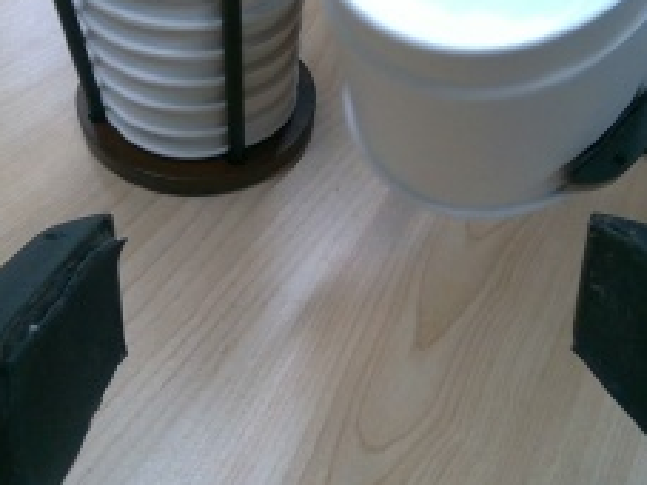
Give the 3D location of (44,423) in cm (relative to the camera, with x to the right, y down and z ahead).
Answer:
(-3.3, 2.1, 7.1)

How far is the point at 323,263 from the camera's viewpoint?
242mm

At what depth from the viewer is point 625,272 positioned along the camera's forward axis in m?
0.089

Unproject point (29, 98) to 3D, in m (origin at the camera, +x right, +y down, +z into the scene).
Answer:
(-0.136, -0.067, 0.275)

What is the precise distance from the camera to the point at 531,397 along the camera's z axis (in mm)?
220

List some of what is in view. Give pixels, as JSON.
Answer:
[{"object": "cup", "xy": [497, 29]}]

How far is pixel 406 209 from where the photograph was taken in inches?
10.31

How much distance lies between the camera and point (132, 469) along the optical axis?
0.626 ft

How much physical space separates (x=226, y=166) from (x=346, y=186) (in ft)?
0.170

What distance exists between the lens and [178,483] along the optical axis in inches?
7.48

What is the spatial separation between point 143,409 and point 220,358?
0.030 meters

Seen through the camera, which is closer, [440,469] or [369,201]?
[440,469]

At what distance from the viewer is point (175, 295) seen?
226 mm

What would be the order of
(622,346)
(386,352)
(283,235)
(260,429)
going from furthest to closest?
1. (283,235)
2. (386,352)
3. (260,429)
4. (622,346)

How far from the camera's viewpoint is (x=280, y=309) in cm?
22.8

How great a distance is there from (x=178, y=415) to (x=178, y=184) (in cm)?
9.3

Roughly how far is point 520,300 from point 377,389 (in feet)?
0.225

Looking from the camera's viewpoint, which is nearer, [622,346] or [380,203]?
[622,346]
